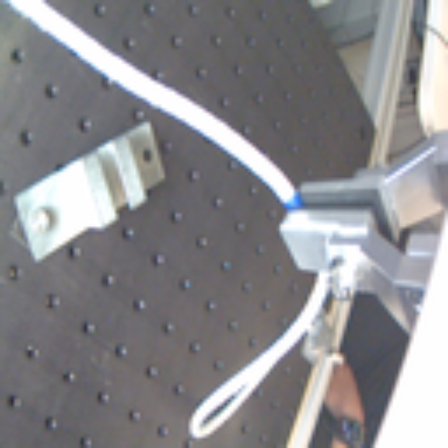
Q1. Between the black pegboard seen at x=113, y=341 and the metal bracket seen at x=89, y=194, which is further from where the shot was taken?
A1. the black pegboard

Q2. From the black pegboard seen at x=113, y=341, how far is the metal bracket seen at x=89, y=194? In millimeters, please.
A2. 75mm

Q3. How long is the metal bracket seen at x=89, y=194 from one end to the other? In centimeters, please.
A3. 8.8cm

